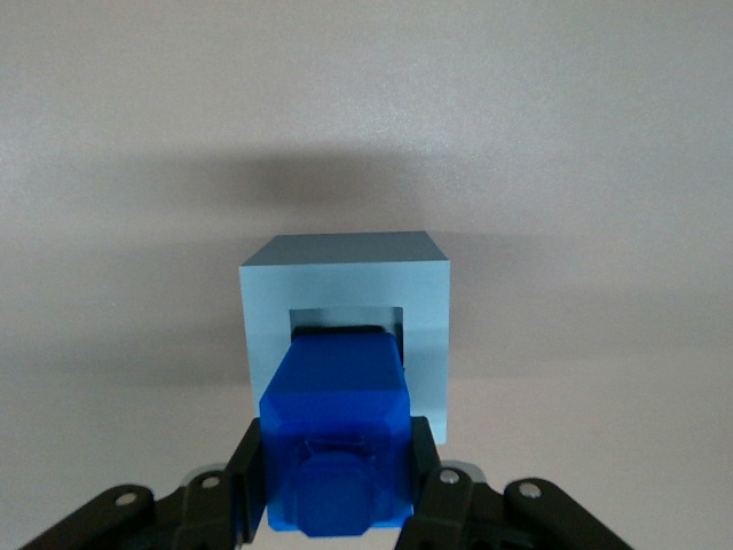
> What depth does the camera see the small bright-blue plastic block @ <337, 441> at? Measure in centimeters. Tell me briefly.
The depth is 13.2 cm.
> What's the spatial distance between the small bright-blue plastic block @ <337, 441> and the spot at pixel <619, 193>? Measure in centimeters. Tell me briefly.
approx 22.5 cm
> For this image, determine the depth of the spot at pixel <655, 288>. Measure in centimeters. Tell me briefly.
It's roughly 27.3 cm from the lens.
